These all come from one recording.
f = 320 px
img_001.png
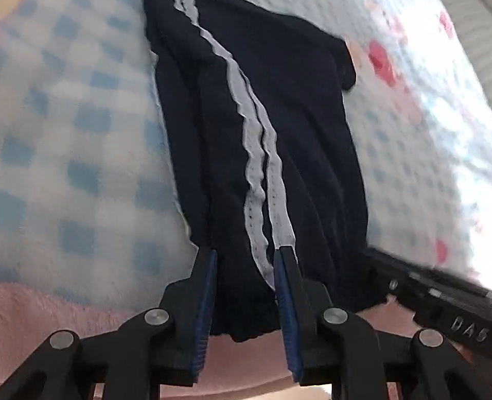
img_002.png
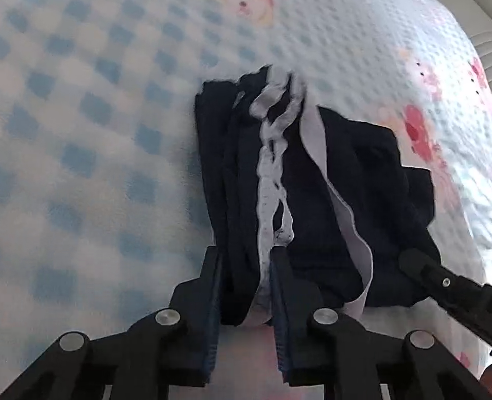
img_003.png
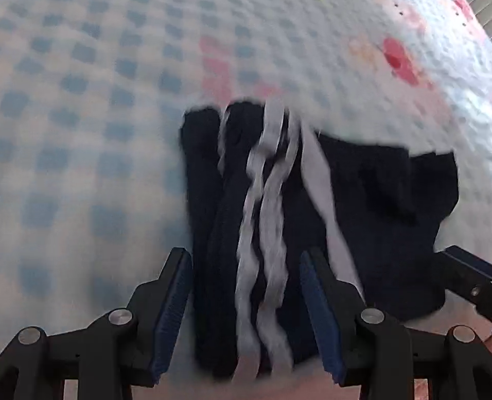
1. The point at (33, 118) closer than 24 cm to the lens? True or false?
True.
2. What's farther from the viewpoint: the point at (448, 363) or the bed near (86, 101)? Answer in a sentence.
Of the point at (448, 363) and the bed near (86, 101), the one with the larger depth is the bed near (86, 101).
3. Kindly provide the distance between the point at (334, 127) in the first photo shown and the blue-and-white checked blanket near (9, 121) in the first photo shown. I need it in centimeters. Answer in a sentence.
The point at (334, 127) in the first photo shown and the blue-and-white checked blanket near (9, 121) in the first photo shown are 21 cm apart.
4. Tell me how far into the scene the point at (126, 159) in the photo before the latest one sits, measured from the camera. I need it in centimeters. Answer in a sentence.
The camera is separated from the point at (126, 159) in the photo before the latest one by 13 cm.
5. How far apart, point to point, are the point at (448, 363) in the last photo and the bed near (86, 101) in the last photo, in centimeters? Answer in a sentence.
distance from the point at (448, 363) in the last photo to the bed near (86, 101) in the last photo is roughly 19 cm
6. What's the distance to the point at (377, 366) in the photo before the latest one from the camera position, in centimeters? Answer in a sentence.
From where the picture was taken, the point at (377, 366) in the photo before the latest one is about 7 cm away.
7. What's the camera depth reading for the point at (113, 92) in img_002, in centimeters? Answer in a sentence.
Relative to the camera, the point at (113, 92) in img_002 sits at a depth of 14 cm.
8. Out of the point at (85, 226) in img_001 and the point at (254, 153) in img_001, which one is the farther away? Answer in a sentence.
Seen from the camera, of the point at (85, 226) in img_001 and the point at (254, 153) in img_001 the further one is the point at (254, 153) in img_001.
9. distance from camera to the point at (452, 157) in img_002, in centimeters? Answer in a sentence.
From the look of it, the point at (452, 157) in img_002 is 46 cm from the camera.
